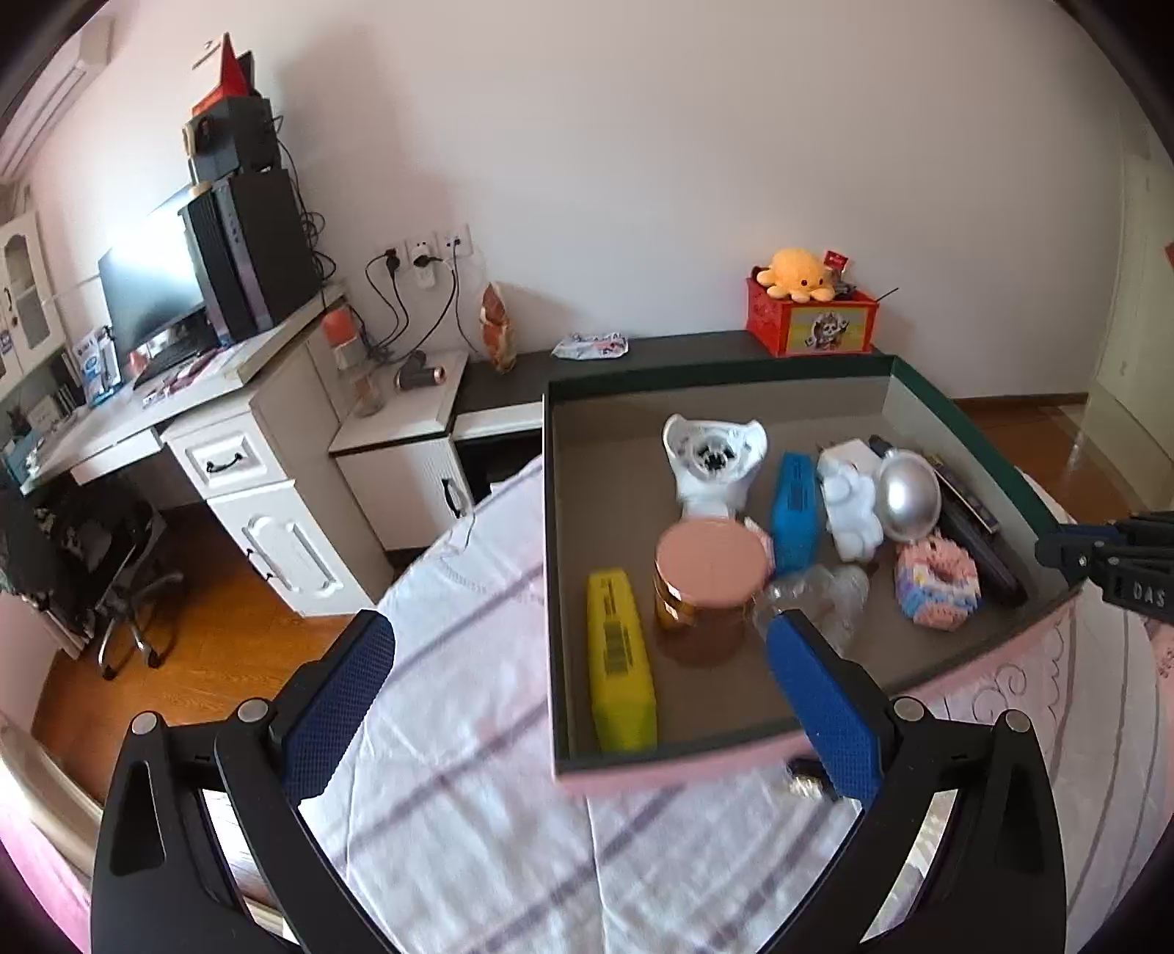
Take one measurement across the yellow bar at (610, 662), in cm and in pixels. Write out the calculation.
Actual size ≈ 2.6 cm
Edges: (588, 664), (649, 659)
Size in the image = √((649 − 588)² + (664 − 659)²) = 61 px
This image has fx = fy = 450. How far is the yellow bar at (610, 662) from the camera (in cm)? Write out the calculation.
Depth = focal length × actual size ÷ size in the image = 450 × 2.6 ÷ 61 = 19.2 cm
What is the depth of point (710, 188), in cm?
96.1
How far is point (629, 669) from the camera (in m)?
0.179
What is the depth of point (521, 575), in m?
0.245
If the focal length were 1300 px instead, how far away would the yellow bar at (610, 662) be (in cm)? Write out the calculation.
Depth = focal length × actual size ÷ size in the image = 1300 × 2.6 ÷ 61 = 55.4 cm
